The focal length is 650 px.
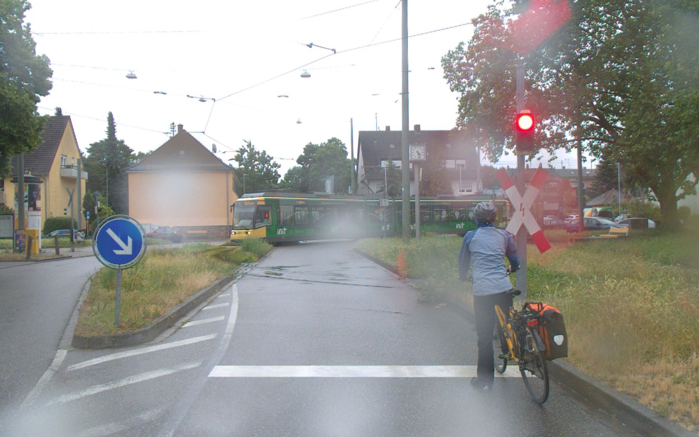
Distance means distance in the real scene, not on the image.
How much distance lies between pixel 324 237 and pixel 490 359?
130 ft

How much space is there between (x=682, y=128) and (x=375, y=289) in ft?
63.1

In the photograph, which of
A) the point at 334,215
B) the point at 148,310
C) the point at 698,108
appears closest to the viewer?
the point at 148,310

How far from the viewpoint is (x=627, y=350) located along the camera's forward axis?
6.61m

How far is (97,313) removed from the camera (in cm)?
980

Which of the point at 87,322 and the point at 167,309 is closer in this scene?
the point at 87,322

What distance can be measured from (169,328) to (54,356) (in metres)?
1.47

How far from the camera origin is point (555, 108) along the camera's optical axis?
122 ft

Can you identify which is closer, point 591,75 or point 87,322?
point 87,322

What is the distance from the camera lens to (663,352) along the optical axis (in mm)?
6588

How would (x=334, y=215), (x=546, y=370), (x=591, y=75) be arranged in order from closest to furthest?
(x=546, y=370), (x=591, y=75), (x=334, y=215)

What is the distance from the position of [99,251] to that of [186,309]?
8.01ft

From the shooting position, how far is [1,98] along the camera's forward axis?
89.9 ft

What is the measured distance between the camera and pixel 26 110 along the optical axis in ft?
89.7

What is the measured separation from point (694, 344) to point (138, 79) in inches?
1323

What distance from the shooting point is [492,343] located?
6.03 meters

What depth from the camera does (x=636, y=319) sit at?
708 centimetres

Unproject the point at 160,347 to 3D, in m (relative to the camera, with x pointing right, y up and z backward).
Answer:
(-2.41, -1.56, -8.30)

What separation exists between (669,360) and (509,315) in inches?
62.7

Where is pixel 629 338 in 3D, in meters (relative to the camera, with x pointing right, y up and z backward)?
(2.93, -1.20, -6.89)

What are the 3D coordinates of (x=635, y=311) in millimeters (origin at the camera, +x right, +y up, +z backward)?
(3102, -962, -7139)

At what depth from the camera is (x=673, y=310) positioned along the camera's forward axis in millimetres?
6654

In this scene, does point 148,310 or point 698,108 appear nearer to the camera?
point 148,310
